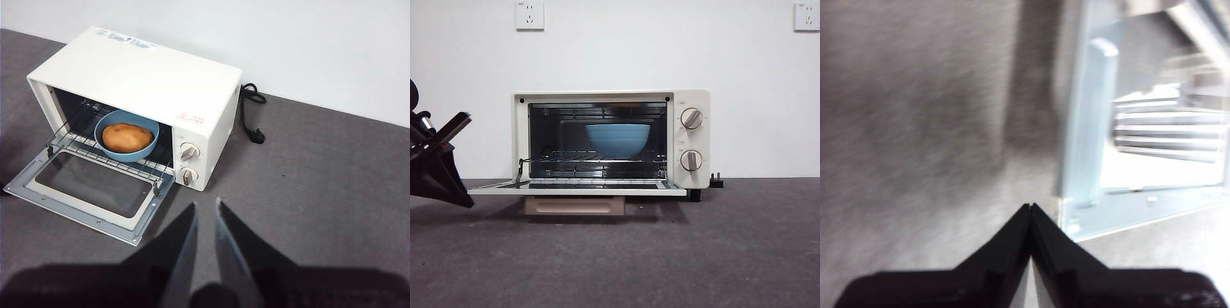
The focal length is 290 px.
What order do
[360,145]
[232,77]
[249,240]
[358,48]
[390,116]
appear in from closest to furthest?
[249,240], [232,77], [358,48], [360,145], [390,116]

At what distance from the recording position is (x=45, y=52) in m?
0.909

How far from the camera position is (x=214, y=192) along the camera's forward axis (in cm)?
64.4

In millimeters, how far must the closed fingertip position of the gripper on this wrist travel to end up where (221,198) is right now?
507

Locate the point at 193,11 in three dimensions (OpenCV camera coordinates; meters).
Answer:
(-0.044, -0.366, 0.750)

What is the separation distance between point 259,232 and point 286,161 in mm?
208

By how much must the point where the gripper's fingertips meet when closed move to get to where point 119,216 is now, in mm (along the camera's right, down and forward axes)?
(-169, 93, 411)

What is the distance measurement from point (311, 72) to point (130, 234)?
62.0 centimetres

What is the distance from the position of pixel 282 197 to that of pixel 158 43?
0.562 meters

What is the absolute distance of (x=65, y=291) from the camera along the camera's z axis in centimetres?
5.2

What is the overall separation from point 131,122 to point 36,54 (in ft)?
1.846

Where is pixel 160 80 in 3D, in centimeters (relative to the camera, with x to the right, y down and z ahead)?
(-9.4, -13.7, 54.8)

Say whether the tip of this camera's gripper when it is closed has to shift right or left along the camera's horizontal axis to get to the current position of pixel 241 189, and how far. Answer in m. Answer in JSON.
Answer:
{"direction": "right", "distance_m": 0.070}

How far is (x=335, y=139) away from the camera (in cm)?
78.0

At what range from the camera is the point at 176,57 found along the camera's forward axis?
0.601 metres

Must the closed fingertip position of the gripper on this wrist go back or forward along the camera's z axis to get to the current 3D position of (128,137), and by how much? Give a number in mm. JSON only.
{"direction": "forward", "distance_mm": 404}

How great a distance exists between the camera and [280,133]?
2.549 feet

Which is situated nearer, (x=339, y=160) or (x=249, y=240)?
(x=249, y=240)

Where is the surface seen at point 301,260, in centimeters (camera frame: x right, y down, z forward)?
(17.7, 20.8, 56.3)

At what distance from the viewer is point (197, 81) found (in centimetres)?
55.8

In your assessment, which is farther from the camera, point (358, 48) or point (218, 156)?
point (358, 48)

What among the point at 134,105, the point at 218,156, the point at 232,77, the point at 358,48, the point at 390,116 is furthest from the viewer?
the point at 390,116

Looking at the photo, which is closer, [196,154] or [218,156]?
[196,154]

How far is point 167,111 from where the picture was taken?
0.495 metres

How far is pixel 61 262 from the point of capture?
1.717 feet

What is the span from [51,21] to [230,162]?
2.365 feet

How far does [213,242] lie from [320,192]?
27.7 cm
